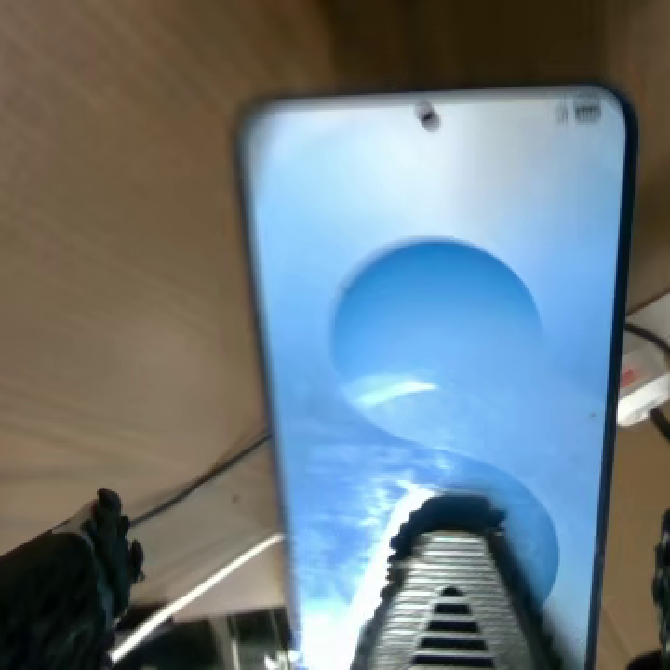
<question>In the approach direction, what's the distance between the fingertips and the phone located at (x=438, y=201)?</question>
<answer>4.6 centimetres in the pointing direction.</answer>
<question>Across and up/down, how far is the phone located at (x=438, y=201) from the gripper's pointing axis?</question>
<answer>It's 0.8 centimetres to the right and 4.4 centimetres up in the gripper's frame.</answer>
